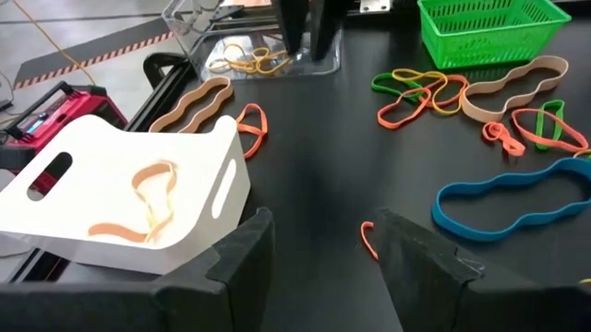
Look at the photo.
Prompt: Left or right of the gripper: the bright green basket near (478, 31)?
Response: Right.

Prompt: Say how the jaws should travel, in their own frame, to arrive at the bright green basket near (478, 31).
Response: Right 21.1 cm, up 9.0 cm, forward 30.5 cm.

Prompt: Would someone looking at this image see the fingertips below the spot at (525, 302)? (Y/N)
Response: N.

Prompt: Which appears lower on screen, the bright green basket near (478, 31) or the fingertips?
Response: The fingertips.

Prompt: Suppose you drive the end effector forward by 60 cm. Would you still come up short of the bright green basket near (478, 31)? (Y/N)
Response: N.

